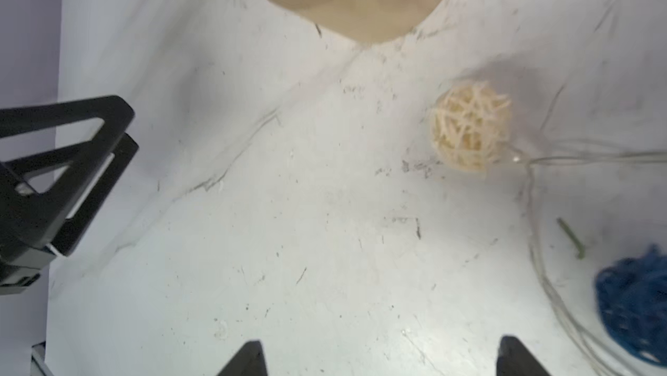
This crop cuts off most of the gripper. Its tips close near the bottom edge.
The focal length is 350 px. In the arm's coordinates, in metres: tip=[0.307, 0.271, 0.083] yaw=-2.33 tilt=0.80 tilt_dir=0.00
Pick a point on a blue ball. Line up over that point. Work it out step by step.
Blue ball: at (665, 307)
Spot straight below the gripper: (471, 297)
Gap right in the image ≈ 0.064 m
Gap up in the image ≈ 0.012 m (measured in the arm's xy plane; from this camera angle, the point appears below the landing spot)
Image right, in the arm's axes = (cos(yaw), sin(yaw)) = (cos(-2.33), sin(-2.33)) = (-0.688, -0.725)
Image up, in the arm's axes = (-sin(yaw), cos(yaw)) = (0.725, -0.688)
Move = gap right × image right + gap up × image up = 0.064 × (-0.688, -0.725) + 0.012 × (0.725, -0.688) = (-0.035, -0.055) m
Goal = tip + move = (0.307, 0.271) + (-0.035, -0.055) = (0.272, 0.216) m
Length of the move = √((-0.035)² + (-0.055)²) = 0.065 m
Already lined up (within 0.02 m)? 0.065 ≥ 0.02, so no
